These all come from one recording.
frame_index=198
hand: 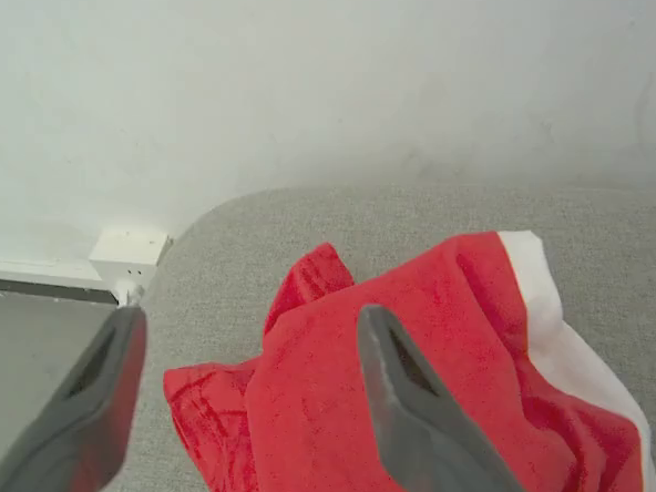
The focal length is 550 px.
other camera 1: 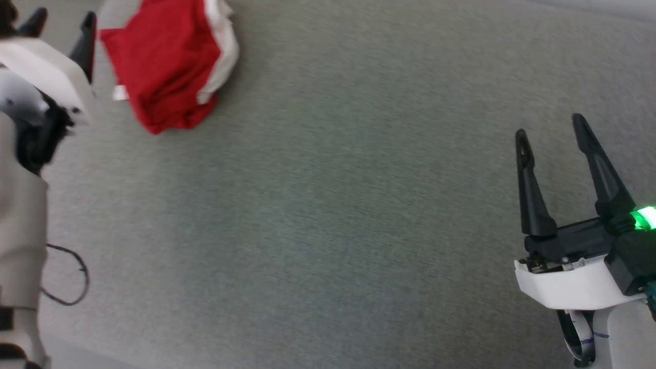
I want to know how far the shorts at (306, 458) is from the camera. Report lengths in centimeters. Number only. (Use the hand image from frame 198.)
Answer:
20
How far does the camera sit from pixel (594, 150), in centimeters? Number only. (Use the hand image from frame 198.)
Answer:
42
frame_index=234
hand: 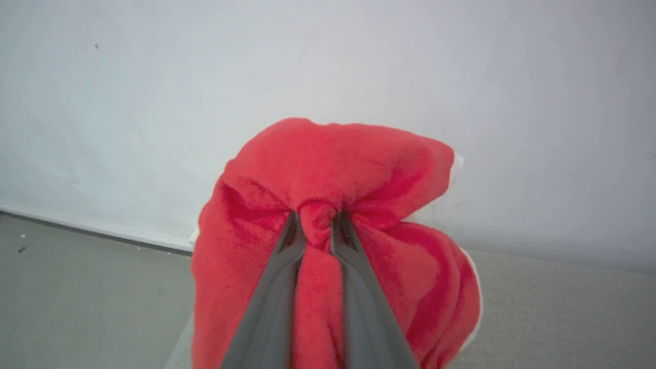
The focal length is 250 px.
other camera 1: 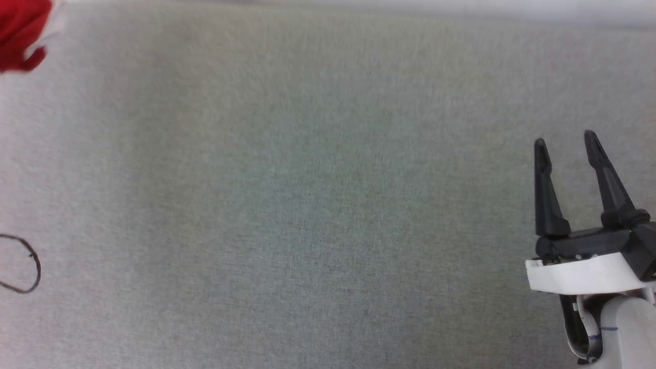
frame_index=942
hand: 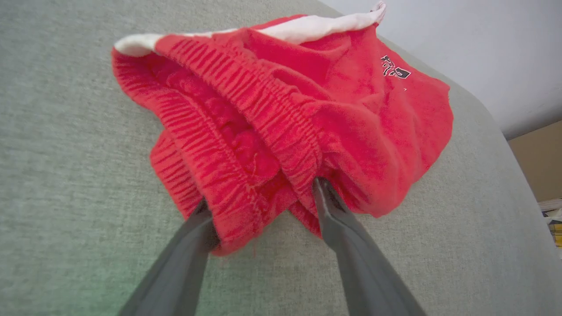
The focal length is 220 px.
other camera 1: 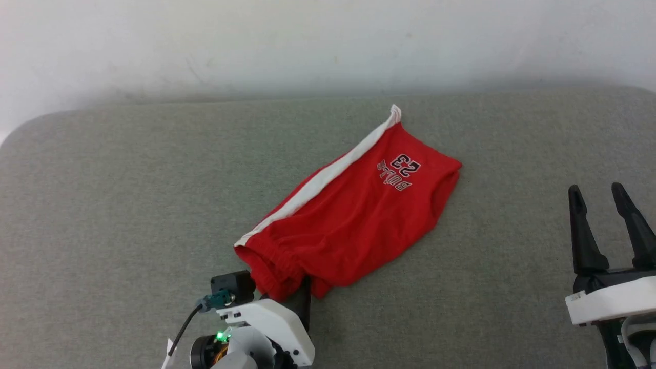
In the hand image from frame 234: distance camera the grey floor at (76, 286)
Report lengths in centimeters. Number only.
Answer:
69
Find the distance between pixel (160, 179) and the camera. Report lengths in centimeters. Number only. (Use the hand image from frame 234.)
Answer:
57
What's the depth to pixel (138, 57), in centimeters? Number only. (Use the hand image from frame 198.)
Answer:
44
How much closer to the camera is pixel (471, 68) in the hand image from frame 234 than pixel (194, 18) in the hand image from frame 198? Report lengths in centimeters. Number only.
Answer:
13
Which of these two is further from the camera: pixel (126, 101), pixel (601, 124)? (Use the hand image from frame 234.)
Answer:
pixel (126, 101)
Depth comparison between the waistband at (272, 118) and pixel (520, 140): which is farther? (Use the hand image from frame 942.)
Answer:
pixel (520, 140)
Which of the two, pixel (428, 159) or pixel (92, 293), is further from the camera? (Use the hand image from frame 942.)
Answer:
pixel (428, 159)
